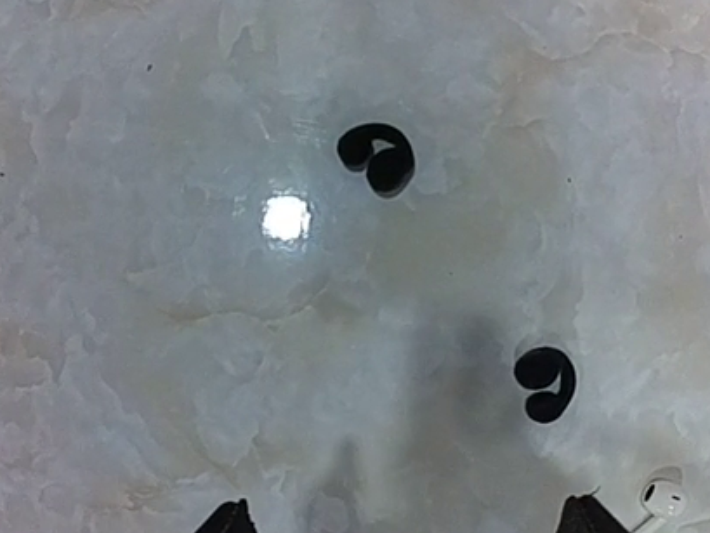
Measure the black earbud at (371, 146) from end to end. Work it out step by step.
Real span ≈ 2.8 cm
Endpoints: (351, 128), (409, 182)
Span in pixels = √((409 − 351)² + (182 − 128)²) = 79 px
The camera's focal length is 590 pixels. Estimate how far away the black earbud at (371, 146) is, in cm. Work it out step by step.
Distance from the camera = focal length × real span ÷ span in pixels = 590 × 2.8 ÷ 79 = 20.9 cm
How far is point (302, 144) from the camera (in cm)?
21.3
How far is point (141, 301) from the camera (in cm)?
20.3
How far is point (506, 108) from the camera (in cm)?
21.9
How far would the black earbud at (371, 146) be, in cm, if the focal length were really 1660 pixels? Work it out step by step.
Distance from the camera = focal length × real span ÷ span in pixels = 1660 × 2.8 ÷ 79 = 58.8 cm
